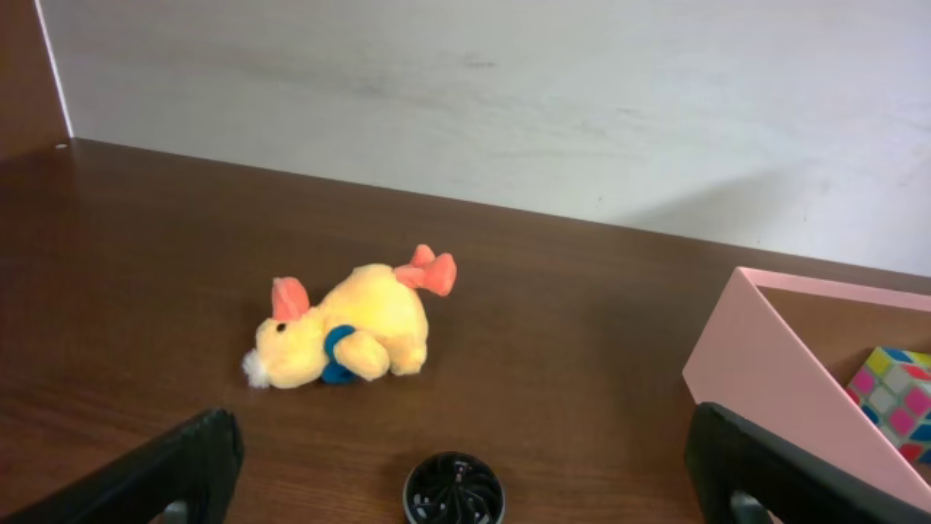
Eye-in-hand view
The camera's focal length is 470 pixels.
Question: If someone blew on the colour cube at (890, 384) from the side facing the middle of the photo, which way would it drift in the image, left or right?
Answer: Right.

Question: Which direction, left or right, do you sweep the yellow plush toy to get it farther from the gripper, as the camera sees it?
Answer: Left.

Question: With a dark bar growing down from the image's top, would the black disc stay uncovered longer than the colour cube at (890, 384)?
Answer: Yes.

Question: Which edge of the image, right or left, is the gripper closer to than the colour cube at (890, 384) is?
Answer: Left.

Question: Taking leftward in the camera view as positive, is the sideways position of the yellow plush toy minus that of the gripper negative or positive?
Answer: Positive.

